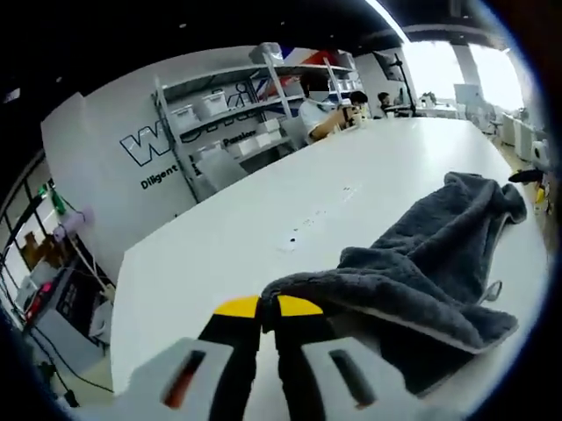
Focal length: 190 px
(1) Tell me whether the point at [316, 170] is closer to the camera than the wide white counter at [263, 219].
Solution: no
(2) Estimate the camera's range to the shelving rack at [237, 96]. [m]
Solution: approximately 2.41 m
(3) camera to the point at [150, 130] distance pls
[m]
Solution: approximately 1.79 m
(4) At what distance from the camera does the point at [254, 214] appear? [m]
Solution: approximately 0.53 m
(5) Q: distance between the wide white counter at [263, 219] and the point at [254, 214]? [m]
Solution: approximately 0.06 m
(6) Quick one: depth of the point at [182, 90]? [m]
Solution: approximately 1.66 m
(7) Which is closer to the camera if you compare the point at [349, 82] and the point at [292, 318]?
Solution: the point at [292, 318]
